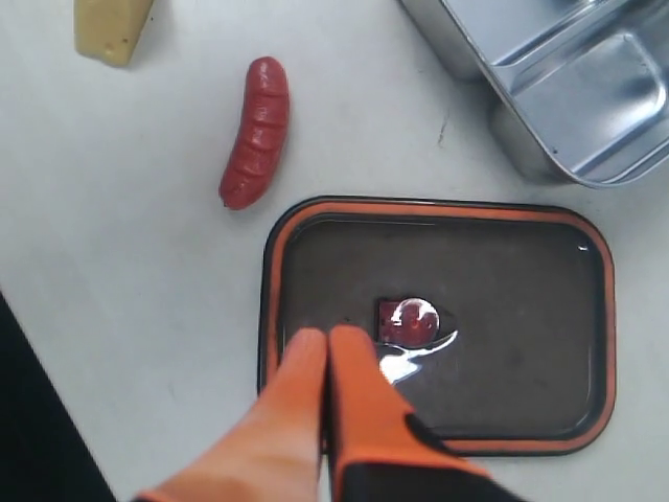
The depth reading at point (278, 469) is 0.065m.
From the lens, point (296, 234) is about 0.318m away.
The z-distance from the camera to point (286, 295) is 0.318m.
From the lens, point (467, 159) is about 0.339m away.
